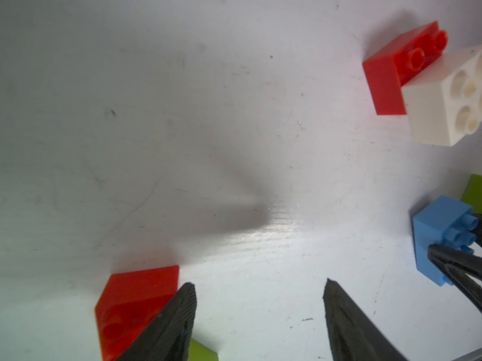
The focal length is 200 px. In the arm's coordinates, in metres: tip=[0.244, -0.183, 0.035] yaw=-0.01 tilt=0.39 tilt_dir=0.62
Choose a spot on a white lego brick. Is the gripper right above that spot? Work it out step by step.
White lego brick: pixel (450, 95)
Going straight down, the gripper lands at: (247, 255)
Offset right in the picture: about 0.084 m
Offset up in the picture: about 0.084 m
Picture right, in the arm's axes = (cos(yaw), sin(yaw)) = (cos(-0.01), sin(-0.01)) = (1.000, -0.010)
Picture up, in the arm's axes = (-sin(yaw), cos(yaw)) = (0.010, 1.000)
Move = offset right * picture right + offset up * picture up = 0.084 * (1.000, -0.010) + 0.084 * (0.010, 1.000) = (0.085, 0.083) m
Target = tip + move = (0.244, -0.183) + (0.085, 0.083) = (0.329, -0.100) m
Length of the move = sqrt(0.085^2 + 0.083^2) = 0.119 m
Lined up (within 0.02 m)? 0.119 >= 0.02, so no
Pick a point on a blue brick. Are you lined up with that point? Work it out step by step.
Blue brick: pixel (444, 222)
Going straight down, the gripper lands at: (247, 255)
Offset right in the picture: about 0.142 m
Offset up in the picture: about 0.007 m
Picture right, in the arm's axes = (cos(yaw), sin(yaw)) = (cos(-0.01), sin(-0.01)) = (1.000, -0.010)
Picture up, in the arm's axes = (-sin(yaw), cos(yaw)) = (0.010, 1.000)
Move = offset right * picture right + offset up * picture up = 0.142 * (1.000, -0.010) + 0.007 * (0.010, 1.000) = (0.142, 0.006) m
Target = tip + move = (0.244, -0.183) + (0.142, 0.006) = (0.386, -0.177) m
Length of the move = sqrt(0.142^2 + 0.006^2) = 0.142 m
Lined up (within 0.02 m)? 0.142 >= 0.02, so no
